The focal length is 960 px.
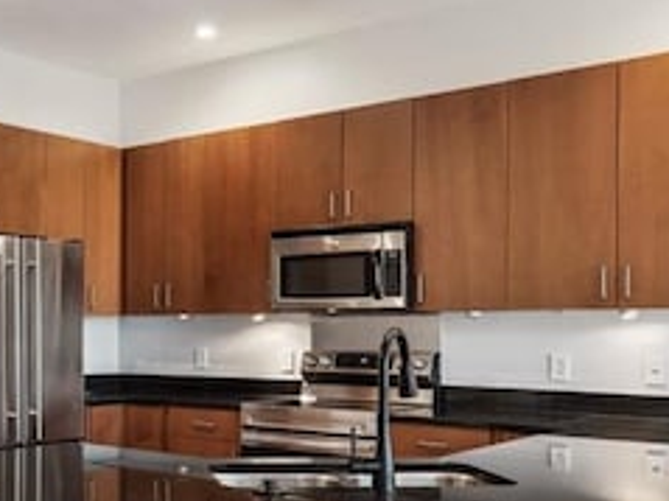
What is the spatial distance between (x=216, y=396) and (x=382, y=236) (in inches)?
58.9

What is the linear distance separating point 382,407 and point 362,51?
3.23m

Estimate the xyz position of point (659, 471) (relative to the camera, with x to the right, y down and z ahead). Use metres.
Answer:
(0.73, 0.52, 2.38)

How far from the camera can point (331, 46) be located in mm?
5126

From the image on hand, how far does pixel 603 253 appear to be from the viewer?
4.09 m

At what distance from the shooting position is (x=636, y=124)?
406 cm

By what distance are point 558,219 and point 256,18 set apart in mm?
1725

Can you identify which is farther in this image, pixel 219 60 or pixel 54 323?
pixel 219 60

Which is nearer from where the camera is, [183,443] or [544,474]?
[544,474]

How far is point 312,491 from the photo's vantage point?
6.76 ft

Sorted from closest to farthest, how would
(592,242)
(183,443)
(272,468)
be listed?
(272,468) → (592,242) → (183,443)

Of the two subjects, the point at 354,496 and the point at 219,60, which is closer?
the point at 354,496

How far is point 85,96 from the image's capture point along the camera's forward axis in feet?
18.3

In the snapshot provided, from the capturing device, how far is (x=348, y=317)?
504 cm

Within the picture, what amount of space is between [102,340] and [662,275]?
318 centimetres

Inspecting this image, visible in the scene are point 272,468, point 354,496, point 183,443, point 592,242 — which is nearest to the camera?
point 354,496

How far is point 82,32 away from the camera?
15.8ft

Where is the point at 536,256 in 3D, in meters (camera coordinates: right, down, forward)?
(0.81, 0.03, 4.24)

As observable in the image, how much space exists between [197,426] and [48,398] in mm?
829

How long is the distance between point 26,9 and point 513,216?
2409mm

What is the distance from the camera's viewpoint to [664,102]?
4.02 meters

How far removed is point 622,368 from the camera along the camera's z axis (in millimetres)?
4347

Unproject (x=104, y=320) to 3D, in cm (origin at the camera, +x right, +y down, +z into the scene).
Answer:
(-142, 43, 575)
